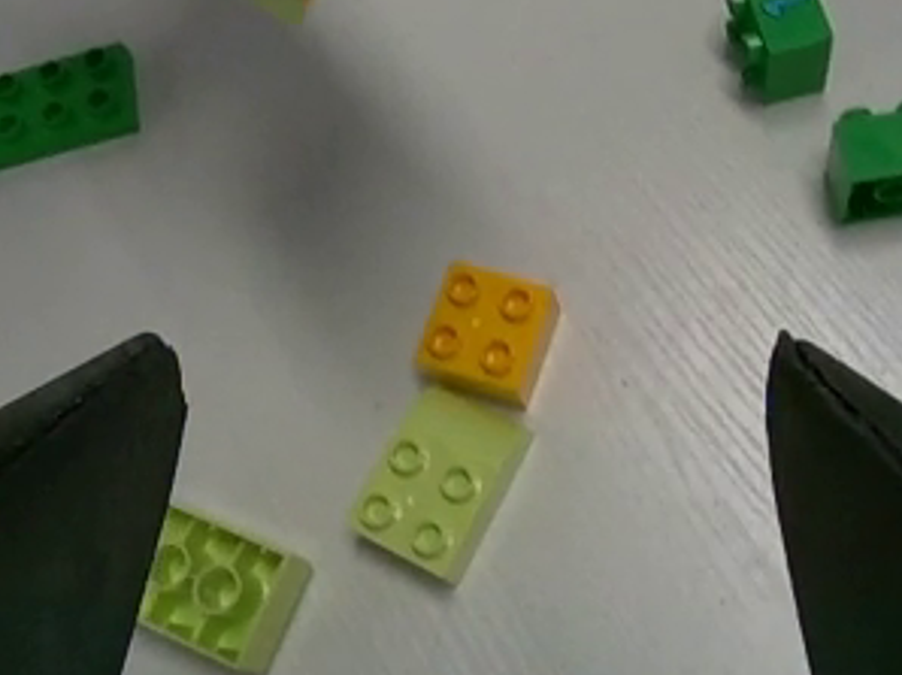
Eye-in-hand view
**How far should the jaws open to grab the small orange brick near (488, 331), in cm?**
I'd put it at 3.4 centimetres.

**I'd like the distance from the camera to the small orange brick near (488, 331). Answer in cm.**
It's about 33.2 centimetres away.

